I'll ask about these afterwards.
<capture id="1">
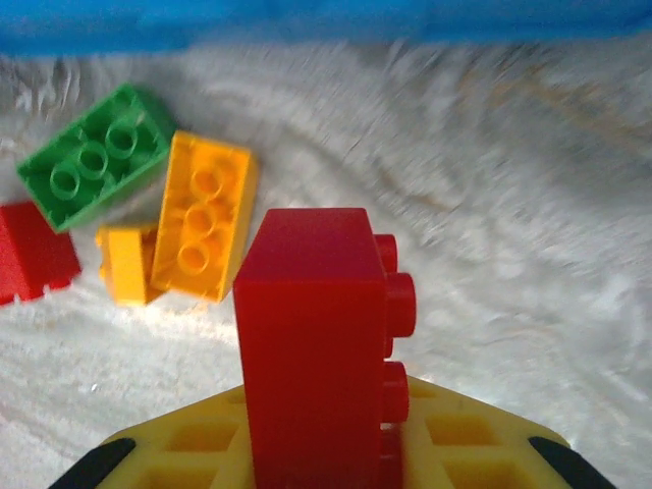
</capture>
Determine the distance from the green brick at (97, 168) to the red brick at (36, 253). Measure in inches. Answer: 1.9
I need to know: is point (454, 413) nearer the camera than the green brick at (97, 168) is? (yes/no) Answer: Yes
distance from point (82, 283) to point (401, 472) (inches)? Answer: 7.5
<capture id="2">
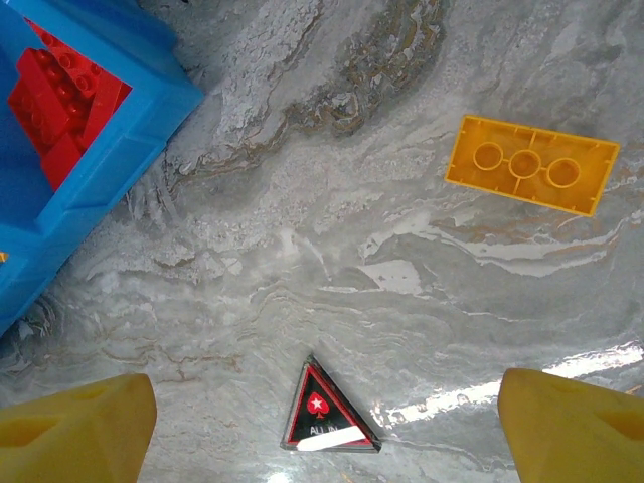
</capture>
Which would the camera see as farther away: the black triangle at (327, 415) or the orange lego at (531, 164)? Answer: black triangle
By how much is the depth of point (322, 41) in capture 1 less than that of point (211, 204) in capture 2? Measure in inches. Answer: 4.2
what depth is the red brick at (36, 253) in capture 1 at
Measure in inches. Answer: 6.8
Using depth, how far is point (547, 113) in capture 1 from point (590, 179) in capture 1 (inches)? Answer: 1.3
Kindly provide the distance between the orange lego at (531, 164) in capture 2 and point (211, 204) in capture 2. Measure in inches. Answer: 7.7
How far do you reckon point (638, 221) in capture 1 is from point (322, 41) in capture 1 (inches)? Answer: 5.9
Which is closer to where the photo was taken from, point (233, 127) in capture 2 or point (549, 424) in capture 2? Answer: point (549, 424) in capture 2
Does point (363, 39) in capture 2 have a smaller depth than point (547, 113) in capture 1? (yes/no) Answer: No
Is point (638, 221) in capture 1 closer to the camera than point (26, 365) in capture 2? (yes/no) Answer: Yes
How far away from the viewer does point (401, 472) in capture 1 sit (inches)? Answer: 2.6
